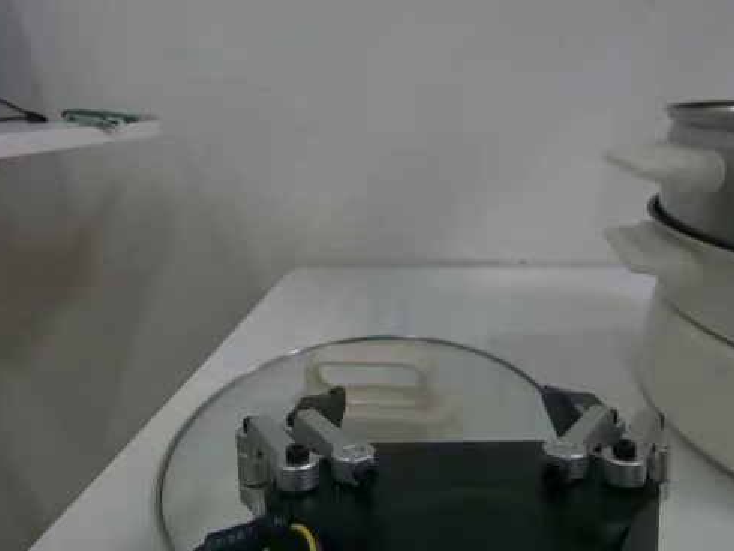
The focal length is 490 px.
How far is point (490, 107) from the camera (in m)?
0.622
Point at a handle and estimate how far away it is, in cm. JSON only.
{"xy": [686, 166], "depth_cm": 27.6}
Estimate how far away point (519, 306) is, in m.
0.567
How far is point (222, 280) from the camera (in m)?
0.746
